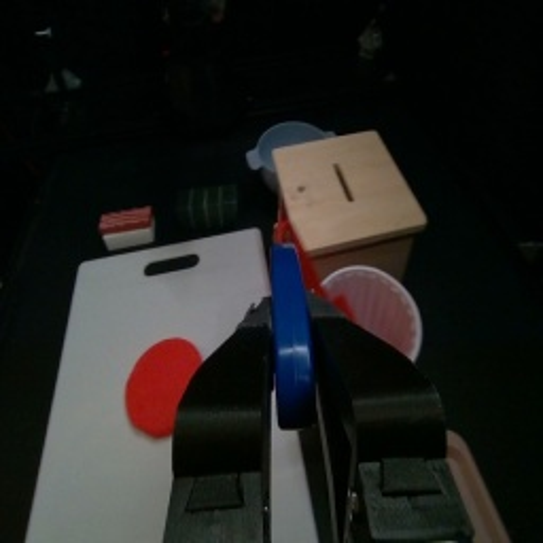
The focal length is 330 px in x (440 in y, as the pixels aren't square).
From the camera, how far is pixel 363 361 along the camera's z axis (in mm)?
87

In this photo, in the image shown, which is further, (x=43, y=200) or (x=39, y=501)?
(x=43, y=200)

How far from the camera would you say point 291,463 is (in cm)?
33.3

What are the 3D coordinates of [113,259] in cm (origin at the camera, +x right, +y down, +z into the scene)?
(-23.7, -1.1, 49.2)

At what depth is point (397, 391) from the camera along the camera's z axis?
76mm

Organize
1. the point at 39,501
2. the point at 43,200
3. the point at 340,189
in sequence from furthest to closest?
the point at 43,200 → the point at 340,189 → the point at 39,501

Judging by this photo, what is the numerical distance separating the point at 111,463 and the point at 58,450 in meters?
0.06

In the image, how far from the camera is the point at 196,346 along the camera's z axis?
0.41 metres

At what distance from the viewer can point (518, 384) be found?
0.38 meters

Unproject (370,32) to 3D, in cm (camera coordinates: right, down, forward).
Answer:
(24.2, -44.5, 82.7)

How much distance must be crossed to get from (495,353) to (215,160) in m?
0.50

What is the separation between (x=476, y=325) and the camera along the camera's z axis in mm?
420

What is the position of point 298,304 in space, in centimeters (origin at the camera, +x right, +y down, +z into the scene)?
(0.8, 0.9, 11.4)

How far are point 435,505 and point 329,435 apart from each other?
0.04m

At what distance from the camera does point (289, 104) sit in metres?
0.73

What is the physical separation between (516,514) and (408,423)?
0.34m

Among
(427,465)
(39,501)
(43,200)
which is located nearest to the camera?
(427,465)

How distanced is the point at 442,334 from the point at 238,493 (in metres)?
0.41

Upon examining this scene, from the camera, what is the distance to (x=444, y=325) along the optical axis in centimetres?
42.1

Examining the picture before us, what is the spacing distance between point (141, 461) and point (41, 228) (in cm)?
37.2

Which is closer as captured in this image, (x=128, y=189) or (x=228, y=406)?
(x=228, y=406)

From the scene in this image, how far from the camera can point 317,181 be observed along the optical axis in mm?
417

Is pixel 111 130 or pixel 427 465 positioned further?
pixel 111 130
